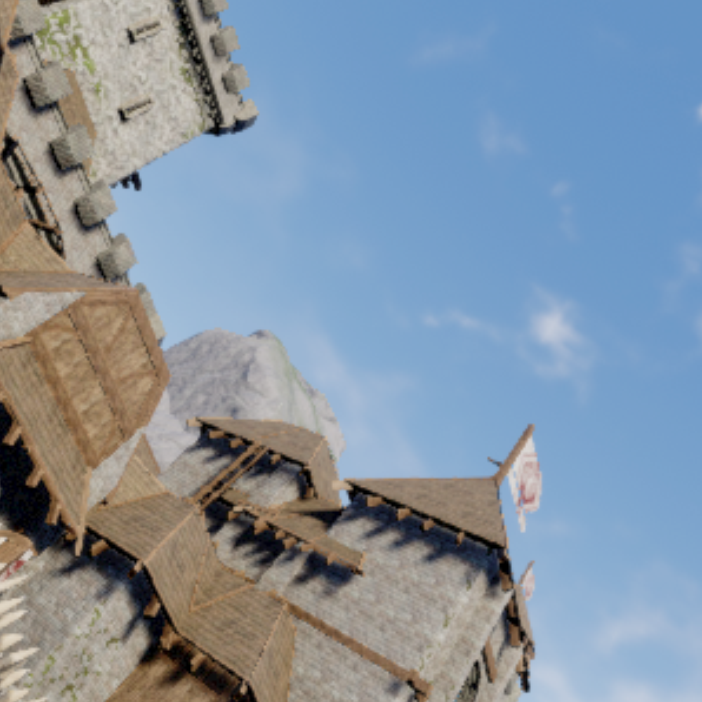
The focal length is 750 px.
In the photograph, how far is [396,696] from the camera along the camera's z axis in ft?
82.1

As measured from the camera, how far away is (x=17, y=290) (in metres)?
17.5

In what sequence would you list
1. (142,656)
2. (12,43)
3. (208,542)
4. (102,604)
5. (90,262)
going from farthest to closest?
(90,262)
(12,43)
(208,542)
(142,656)
(102,604)

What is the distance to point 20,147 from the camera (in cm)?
2983

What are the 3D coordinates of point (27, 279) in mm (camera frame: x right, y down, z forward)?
(-8419, -1959, 19223)

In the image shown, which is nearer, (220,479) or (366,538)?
(366,538)

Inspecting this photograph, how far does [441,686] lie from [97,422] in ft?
45.8

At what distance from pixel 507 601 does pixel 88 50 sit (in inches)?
1299

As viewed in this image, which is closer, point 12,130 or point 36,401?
point 36,401

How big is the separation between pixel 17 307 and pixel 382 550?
1679 cm

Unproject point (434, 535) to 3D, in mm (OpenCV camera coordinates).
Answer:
(3008, 6405, 29272)

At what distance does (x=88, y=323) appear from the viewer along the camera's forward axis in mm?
19253

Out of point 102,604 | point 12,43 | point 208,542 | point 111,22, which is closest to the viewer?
point 102,604

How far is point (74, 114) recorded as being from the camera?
123 feet

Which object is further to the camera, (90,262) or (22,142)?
(90,262)

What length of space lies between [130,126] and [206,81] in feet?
20.0

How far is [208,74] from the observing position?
44.4 metres

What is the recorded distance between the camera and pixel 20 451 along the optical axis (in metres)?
18.9

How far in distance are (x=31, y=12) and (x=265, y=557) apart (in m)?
24.0

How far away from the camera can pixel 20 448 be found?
1891 cm

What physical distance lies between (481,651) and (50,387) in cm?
1793

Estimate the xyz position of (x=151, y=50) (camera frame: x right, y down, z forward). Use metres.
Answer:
(-11.61, -17.62, 41.23)

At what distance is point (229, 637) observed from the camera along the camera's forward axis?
79.4 ft
